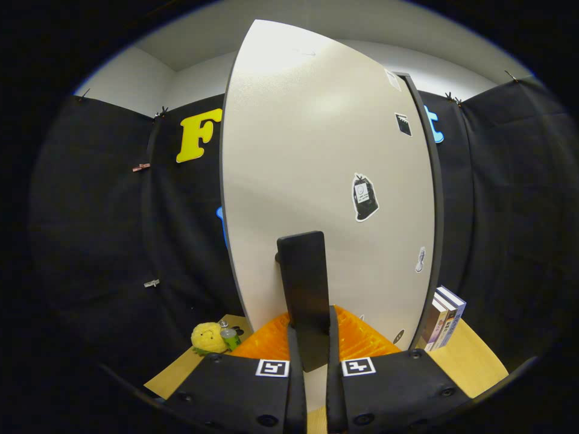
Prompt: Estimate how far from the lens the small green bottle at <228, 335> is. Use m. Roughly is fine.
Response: 0.52

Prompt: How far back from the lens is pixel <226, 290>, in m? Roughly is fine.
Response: 0.83

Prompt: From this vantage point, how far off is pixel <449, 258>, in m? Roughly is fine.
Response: 0.81

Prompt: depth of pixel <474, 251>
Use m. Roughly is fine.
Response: 0.73

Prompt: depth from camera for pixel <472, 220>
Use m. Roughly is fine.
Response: 0.75

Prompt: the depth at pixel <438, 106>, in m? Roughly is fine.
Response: 0.72

